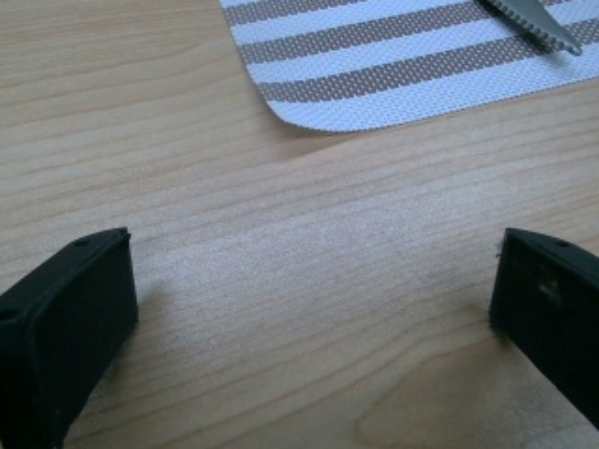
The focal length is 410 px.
Q1. distance camera point [350, 144]
Use inches.
A1. 4.9

Q2. Can you estimate how far point [350, 144] is from point [397, 201]? Use inches.
A2. 0.9

Q3. Estimate depth: point [397, 201]. Use inches.
A3. 4.6

Q4. How far into the scene is point [2, 240], counting from the camera? Use inches.
A4. 4.0

Q5. How far from point [315, 72] is point [2, 240]? Use inches.
A5. 4.2

Q6. Given 4 inches, is point [543, 343] nearer the camera than that?
A6. yes

Q7. Checking: how far is point [530, 431] from my camera right now? Use inches.
A7. 3.6

